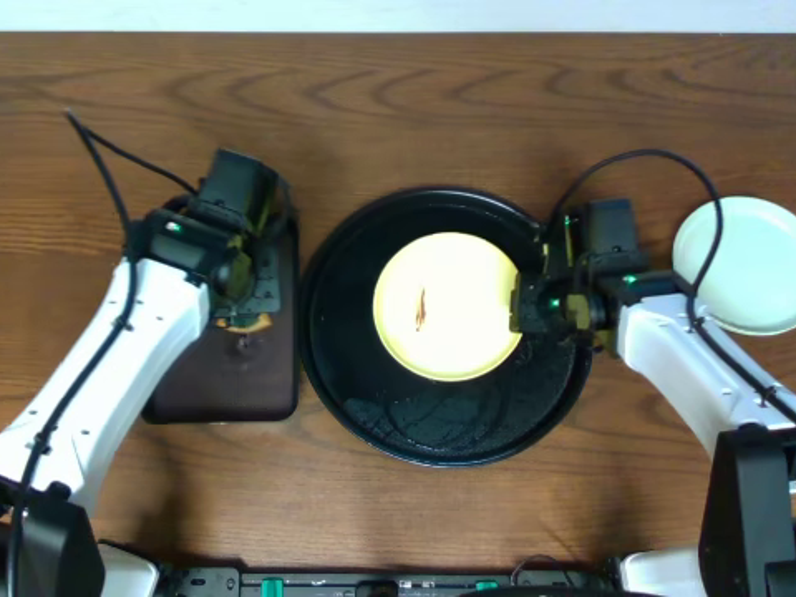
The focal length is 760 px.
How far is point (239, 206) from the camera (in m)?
0.61
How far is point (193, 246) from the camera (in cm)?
55.0
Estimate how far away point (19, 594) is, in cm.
42.4
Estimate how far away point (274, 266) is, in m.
0.73
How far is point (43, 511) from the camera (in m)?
0.41
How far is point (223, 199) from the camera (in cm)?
61.2
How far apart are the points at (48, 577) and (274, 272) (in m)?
0.38
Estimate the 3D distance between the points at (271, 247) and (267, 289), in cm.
4.0
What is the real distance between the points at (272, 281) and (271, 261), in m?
0.02
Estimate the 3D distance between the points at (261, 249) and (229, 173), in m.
0.13
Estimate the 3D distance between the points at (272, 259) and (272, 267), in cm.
0.8
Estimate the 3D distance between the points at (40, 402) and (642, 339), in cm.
44.5
